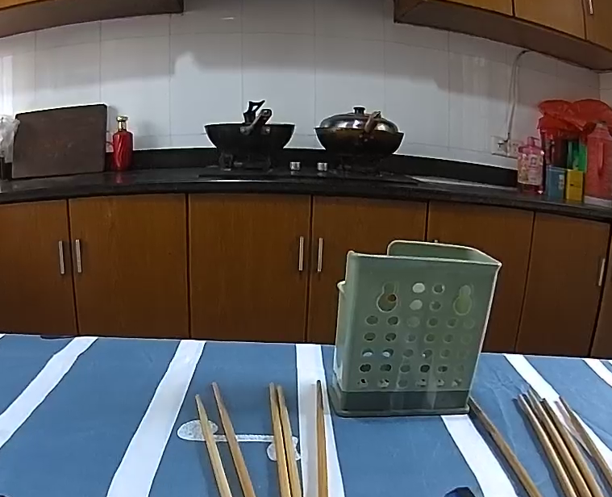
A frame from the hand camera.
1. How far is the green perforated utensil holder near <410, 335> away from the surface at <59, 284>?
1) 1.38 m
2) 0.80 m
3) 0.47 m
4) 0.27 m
1
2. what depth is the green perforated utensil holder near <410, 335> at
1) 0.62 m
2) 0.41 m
2
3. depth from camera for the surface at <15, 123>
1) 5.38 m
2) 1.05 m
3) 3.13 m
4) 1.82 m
4
